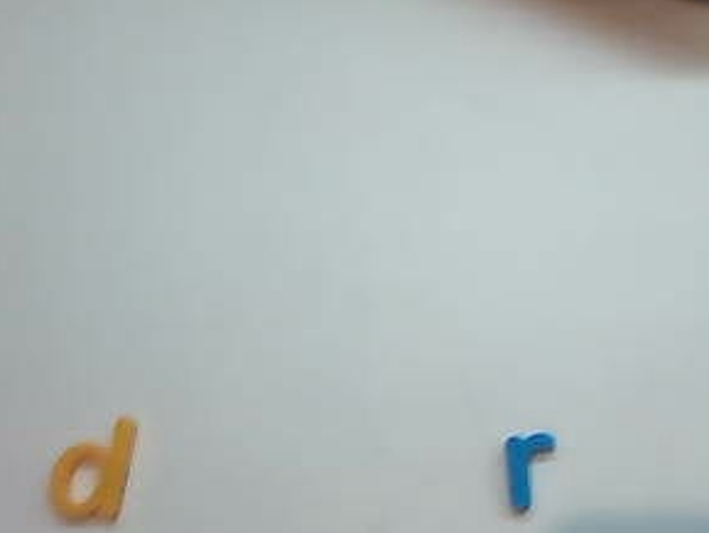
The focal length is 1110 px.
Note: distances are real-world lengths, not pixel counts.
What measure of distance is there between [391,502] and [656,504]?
0.278 feet

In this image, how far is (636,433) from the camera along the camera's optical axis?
14.14 inches

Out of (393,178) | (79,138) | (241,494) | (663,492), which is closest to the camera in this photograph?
(663,492)

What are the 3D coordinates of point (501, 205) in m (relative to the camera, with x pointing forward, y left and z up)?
(0.398, -0.053, 0.022)

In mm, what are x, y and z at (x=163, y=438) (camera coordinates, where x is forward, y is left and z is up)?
(387, 62, -56)

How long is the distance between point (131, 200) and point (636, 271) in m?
0.186

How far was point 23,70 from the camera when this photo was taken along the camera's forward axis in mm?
454

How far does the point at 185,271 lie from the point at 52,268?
0.156ft

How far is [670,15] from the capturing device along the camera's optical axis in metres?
0.417

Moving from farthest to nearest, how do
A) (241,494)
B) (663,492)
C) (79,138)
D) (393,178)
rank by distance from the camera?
(79,138) > (393,178) > (241,494) > (663,492)

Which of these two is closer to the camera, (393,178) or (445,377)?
(445,377)

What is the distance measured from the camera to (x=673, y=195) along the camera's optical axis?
1.275 feet

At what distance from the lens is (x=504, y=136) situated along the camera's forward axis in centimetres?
40.9

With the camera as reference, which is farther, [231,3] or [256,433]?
[231,3]

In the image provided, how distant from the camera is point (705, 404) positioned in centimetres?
35.9

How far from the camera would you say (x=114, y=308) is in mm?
408

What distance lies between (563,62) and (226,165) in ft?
0.434

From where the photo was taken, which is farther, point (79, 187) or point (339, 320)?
point (79, 187)

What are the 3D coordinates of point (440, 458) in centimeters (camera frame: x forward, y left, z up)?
(36.7, -2.8, -6.2)

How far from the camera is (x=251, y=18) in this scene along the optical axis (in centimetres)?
44.7

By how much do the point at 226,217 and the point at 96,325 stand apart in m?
0.058

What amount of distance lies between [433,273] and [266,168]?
76 mm

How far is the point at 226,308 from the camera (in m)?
0.401
